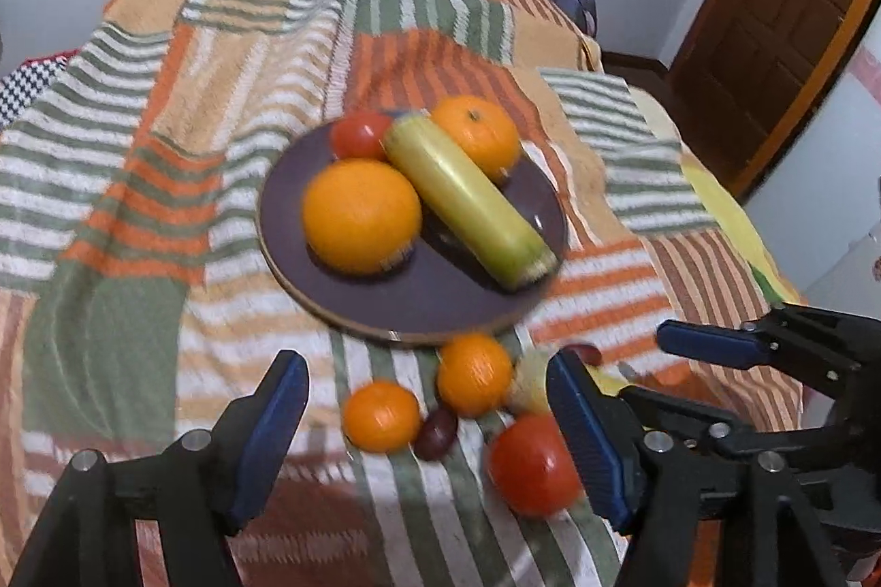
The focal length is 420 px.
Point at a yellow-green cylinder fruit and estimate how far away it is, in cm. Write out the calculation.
Position in the image: (468, 200)
Endpoints: (394, 122), (537, 278)
Span in pixels = √((537 − 394)² + (278 − 122)²) = 212 px
Real span ≈ 11.3 cm
Depth = focal length × real span / span in pixels = 420 × 11.3 / 212 = 22.4 cm
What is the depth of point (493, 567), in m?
0.13
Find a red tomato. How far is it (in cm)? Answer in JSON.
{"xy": [357, 133], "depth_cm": 24.1}
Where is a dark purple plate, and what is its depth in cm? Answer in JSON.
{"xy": [428, 309], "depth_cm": 21.4}
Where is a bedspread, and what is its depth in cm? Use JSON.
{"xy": [122, 218], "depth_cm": 20.7}
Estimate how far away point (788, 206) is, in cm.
91.9
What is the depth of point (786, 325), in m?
0.15
